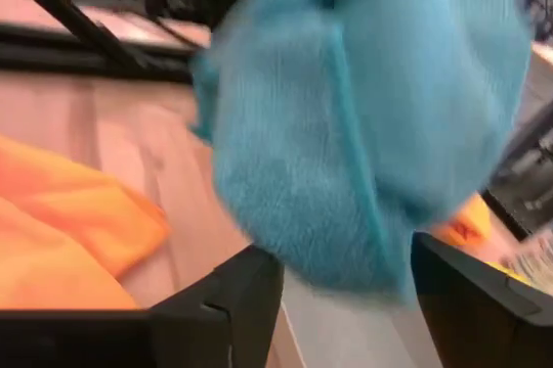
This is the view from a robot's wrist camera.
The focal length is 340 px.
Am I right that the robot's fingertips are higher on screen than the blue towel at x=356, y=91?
no
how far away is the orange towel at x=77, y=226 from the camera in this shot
26.3 centimetres
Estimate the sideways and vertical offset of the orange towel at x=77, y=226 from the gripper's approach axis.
left 20.4 centimetres / down 6.7 centimetres
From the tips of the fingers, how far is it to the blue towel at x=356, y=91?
4.9 centimetres
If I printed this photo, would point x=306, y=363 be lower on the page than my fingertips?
yes
